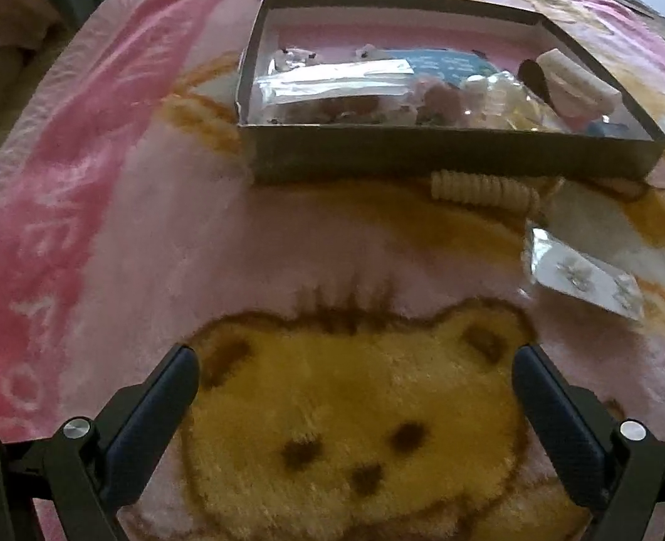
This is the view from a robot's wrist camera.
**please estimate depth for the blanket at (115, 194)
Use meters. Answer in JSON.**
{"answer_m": 0.203}

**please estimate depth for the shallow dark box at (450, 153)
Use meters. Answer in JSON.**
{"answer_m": 0.194}

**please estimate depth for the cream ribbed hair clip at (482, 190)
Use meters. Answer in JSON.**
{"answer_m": 0.190}

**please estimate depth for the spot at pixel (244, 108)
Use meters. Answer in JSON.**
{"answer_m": 0.191}

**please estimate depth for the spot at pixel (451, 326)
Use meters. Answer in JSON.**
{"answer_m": 0.160}

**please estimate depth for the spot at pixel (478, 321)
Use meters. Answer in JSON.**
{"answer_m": 0.161}

